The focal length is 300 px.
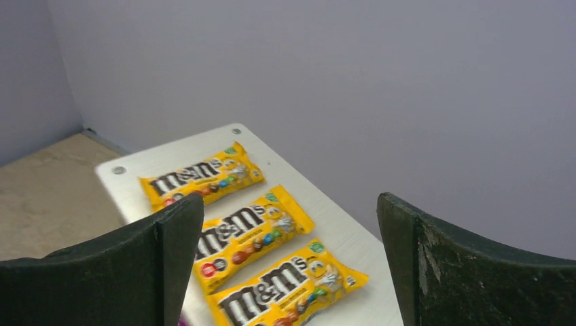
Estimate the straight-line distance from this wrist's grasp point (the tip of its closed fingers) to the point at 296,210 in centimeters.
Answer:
16.7

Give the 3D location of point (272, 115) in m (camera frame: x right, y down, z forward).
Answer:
(-0.042, -0.103, 0.575)

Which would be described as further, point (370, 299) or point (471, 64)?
point (471, 64)

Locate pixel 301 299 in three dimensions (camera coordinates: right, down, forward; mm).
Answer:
(7, 107, 239)

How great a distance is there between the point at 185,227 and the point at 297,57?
1.422 ft

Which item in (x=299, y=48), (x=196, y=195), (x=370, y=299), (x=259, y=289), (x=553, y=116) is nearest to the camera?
(x=196, y=195)

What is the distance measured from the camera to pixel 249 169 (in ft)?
1.140

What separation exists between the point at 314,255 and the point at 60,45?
2.842 ft

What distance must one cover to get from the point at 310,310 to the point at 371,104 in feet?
1.126

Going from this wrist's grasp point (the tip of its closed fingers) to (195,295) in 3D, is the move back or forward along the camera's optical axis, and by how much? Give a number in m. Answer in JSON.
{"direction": "forward", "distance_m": 0.093}

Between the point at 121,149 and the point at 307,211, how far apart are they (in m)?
0.725

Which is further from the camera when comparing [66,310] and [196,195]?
[196,195]

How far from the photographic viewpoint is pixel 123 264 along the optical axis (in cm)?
7.9

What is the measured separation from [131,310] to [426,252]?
0.299 feet

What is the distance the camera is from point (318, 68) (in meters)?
0.491

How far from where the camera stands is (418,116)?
45.6 centimetres

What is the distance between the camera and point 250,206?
11.77 inches

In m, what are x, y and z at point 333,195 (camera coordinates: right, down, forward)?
(0.081, 0.056, 0.608)

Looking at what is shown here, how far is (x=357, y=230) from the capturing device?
1.098 ft

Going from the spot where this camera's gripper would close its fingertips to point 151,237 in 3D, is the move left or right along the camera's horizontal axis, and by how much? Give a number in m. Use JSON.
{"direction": "left", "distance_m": 0.044}

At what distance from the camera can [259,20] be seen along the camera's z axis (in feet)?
1.627

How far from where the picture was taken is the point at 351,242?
0.320 meters

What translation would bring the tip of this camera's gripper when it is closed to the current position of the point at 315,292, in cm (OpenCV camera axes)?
(2.0, 8.9, 9.6)

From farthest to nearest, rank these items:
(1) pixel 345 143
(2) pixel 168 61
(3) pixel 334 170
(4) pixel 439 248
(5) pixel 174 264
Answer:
(2) pixel 168 61, (3) pixel 334 170, (1) pixel 345 143, (5) pixel 174 264, (4) pixel 439 248

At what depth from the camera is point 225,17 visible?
518 millimetres

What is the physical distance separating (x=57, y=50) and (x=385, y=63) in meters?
0.826

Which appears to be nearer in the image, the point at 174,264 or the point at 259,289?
the point at 174,264
